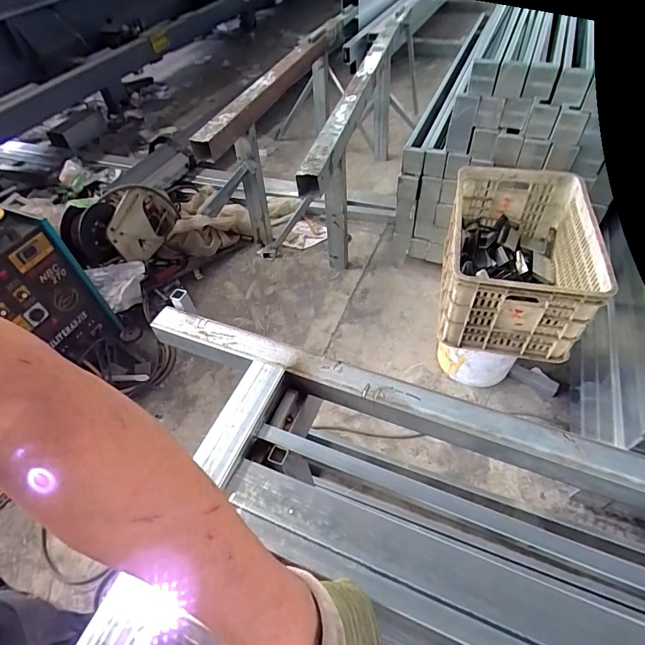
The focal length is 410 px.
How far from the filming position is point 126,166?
246.1cm

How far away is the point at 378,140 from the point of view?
2650 mm

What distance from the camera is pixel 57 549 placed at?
117.7 centimetres

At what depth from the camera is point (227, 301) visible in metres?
1.847

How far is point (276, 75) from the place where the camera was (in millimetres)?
1813

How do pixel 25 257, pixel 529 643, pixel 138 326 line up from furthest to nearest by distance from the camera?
pixel 138 326 > pixel 25 257 > pixel 529 643

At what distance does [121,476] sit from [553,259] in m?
1.371

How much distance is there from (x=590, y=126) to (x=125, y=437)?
1.512m

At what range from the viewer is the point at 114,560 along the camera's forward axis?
0.233m

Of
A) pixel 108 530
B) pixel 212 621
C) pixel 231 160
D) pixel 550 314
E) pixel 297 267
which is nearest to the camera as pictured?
pixel 108 530

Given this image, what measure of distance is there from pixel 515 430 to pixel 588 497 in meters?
0.922

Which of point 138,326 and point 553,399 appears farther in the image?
point 138,326

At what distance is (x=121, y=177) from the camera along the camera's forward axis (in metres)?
2.430

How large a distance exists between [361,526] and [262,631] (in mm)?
205

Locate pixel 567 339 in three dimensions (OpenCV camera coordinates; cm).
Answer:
(62.6, 4.3, 103.7)

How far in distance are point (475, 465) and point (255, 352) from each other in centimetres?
101.8

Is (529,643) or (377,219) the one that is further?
(377,219)

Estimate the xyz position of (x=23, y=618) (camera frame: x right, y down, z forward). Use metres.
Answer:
(-0.381, 0.377, 0.518)

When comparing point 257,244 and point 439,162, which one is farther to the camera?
point 257,244

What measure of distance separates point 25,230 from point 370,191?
174.7 centimetres

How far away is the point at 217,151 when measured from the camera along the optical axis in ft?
4.849

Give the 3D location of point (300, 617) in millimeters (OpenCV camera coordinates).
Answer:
(-15, 206, 284)

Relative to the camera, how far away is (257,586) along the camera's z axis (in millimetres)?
268
